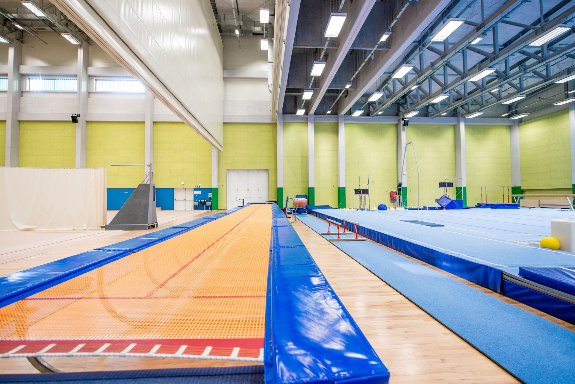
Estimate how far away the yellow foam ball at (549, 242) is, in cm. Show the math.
Edges: (540, 240), (560, 245)
Actual size ~ 28.4 cm
Size in the image = sqrt((560 - 540)**2 + (245 - 240)**2) = 21 px
Focal length ~ 250 px
Depth = focal length * actual size / size in the image = 250 * 28.4 / 21 = 338.1 cm
